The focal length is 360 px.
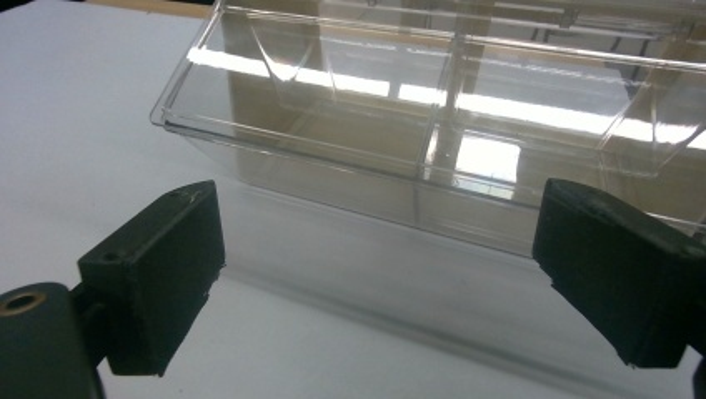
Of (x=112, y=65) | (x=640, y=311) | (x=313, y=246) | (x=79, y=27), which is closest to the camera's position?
(x=640, y=311)

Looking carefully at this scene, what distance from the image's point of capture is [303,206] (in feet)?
0.816

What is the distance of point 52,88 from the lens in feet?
1.197

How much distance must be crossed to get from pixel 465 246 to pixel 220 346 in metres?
0.151

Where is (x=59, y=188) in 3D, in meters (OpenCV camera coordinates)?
(-0.215, -0.008, 0.264)

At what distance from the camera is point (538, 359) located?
0.179 meters

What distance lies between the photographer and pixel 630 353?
0.234 feet

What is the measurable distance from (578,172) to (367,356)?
0.650 ft

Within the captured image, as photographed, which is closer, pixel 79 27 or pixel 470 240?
pixel 470 240

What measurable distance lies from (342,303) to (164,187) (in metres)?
0.160

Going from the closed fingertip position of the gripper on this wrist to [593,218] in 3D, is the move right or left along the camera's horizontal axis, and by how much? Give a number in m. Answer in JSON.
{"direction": "right", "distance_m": 0.044}

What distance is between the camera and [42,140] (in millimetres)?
305

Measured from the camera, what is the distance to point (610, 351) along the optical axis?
181 mm

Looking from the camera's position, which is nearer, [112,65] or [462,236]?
[462,236]

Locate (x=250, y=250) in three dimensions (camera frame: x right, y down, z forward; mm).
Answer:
(-63, 32, 225)

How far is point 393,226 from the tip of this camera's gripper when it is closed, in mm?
127

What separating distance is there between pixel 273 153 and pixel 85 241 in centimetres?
15.1

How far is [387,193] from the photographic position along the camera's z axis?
22.5 cm

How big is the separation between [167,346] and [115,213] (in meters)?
0.216

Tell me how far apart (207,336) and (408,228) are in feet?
0.437

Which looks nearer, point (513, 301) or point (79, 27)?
point (513, 301)

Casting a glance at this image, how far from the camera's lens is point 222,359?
180 millimetres

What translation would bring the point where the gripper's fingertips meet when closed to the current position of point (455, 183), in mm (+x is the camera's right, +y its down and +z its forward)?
(37, -13, 49)

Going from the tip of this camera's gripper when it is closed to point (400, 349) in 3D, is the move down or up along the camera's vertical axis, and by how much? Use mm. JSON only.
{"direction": "down", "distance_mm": 70}

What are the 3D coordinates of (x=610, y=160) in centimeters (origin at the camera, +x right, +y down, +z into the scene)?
(18.5, -2.8, 25.8)

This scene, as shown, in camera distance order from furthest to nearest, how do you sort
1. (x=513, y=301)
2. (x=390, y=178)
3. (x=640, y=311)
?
1. (x=513, y=301)
2. (x=390, y=178)
3. (x=640, y=311)

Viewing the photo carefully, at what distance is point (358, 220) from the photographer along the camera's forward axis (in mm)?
241
